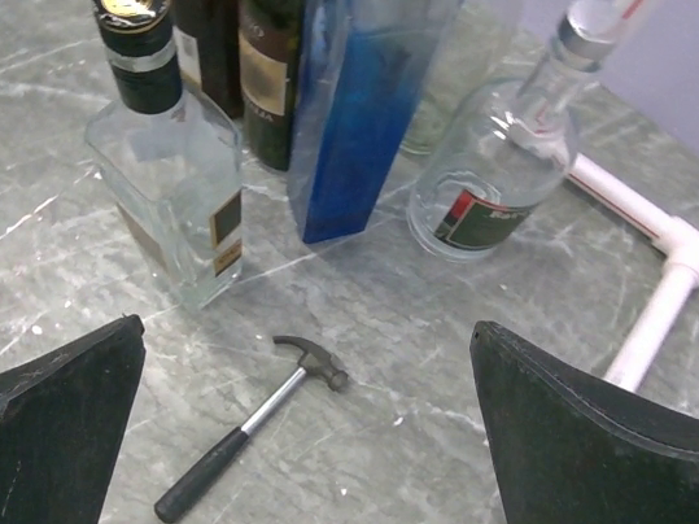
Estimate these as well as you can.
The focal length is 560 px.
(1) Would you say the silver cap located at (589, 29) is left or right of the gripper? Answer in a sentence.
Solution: To bring the tool in line with the silver cap located at (589, 29), nudge it right.
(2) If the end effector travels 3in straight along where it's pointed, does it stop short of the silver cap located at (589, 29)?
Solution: Yes.
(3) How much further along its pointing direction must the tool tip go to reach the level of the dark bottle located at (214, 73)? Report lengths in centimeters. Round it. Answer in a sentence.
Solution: Measured along the approach axis, the fingertips are short of the dark bottle located at (214, 73) by 34cm.
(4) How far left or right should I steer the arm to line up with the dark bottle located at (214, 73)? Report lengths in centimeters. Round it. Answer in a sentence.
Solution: Measured left/right from the fingertips, the dark bottle located at (214, 73) sits 9cm to the left.
